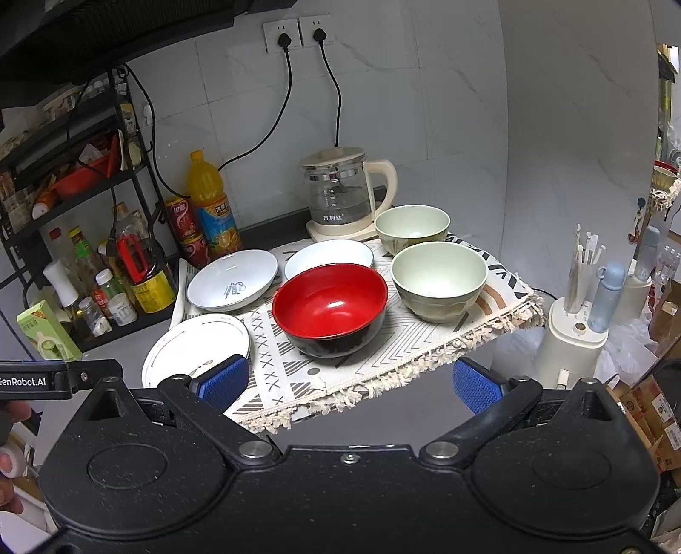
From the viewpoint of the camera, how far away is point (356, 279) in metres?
0.51

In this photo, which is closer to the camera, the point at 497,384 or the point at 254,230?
the point at 497,384

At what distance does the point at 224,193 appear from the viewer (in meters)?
0.68

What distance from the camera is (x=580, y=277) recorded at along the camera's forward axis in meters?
0.71

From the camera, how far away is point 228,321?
526 millimetres

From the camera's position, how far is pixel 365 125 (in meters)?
0.80

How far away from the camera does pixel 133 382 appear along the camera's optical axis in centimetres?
46.8

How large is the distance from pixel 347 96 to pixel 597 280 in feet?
2.86

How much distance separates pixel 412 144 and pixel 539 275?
739 millimetres

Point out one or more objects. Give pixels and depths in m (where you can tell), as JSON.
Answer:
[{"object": "glass kettle", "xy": [340, 194]}, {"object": "cream utensil holder", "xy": [574, 336], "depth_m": 0.708}, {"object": "red bowl", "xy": [330, 307], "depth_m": 0.526}, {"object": "smaller white plate", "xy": [327, 258]}]

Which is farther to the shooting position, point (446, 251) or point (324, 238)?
point (324, 238)

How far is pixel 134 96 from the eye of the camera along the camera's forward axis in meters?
0.51

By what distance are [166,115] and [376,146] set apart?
57.4 cm

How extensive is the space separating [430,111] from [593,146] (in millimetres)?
537

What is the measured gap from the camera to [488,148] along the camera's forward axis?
1009 millimetres

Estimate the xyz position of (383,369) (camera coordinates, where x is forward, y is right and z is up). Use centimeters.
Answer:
(44.8, 4.7, -12.5)

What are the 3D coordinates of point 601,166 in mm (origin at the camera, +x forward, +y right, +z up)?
(702, 765, 356)

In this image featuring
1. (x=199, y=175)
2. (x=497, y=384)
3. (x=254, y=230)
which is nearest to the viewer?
(x=497, y=384)
